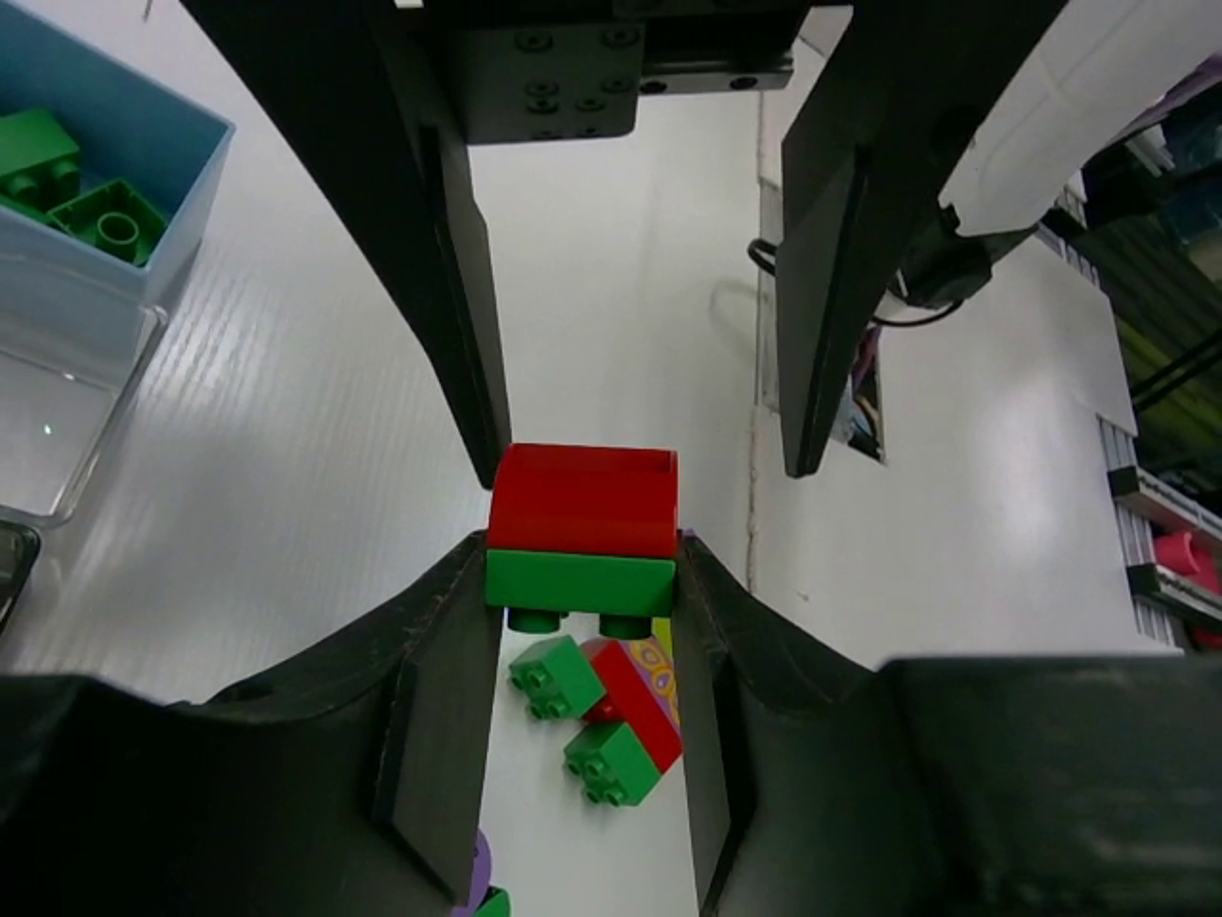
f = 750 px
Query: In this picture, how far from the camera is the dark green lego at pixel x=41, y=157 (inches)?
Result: approximately 10.4 in
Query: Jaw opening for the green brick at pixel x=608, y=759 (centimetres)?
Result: approximately 3.2 cm
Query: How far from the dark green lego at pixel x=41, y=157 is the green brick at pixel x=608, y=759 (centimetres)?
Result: approximately 32.0 cm
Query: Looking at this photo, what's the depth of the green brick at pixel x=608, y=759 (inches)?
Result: approximately 12.9 in
